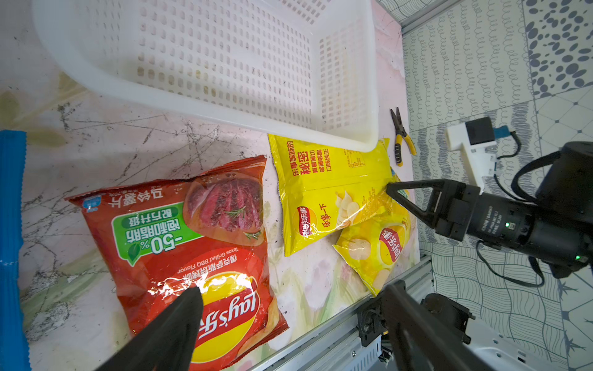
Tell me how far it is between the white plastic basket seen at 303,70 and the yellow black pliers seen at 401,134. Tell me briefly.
Roughly 36.9 centimeters in a straight line.

